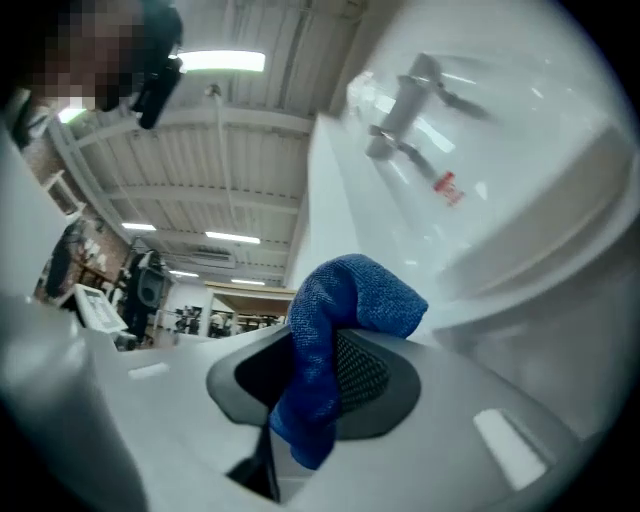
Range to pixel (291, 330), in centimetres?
I'd estimate 8.8 centimetres.
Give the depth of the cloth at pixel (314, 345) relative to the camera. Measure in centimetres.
About 8.6 centimetres from the camera.
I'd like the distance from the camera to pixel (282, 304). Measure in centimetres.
Maybe 122.6 centimetres.
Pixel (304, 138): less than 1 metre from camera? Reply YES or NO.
NO
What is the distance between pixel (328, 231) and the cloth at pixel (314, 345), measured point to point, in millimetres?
They're about 622 millimetres apart.
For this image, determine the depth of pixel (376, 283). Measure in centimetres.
Close to 9.2 centimetres.
